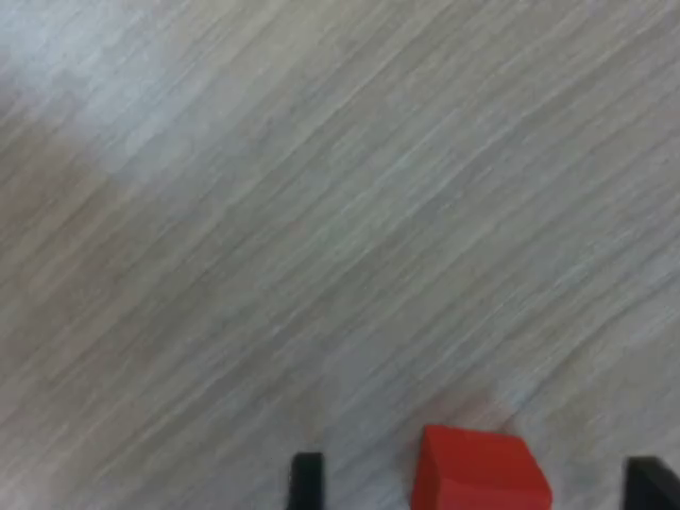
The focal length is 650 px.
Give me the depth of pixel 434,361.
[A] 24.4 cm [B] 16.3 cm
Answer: B
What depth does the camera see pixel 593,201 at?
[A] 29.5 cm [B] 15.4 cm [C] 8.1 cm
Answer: B
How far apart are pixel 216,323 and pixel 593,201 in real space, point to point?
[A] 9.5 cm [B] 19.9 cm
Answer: A
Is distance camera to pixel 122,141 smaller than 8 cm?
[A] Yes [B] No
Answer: B
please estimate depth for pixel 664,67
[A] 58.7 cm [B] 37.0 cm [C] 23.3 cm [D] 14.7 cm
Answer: D
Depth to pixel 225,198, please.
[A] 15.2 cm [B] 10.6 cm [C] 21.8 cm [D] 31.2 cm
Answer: A
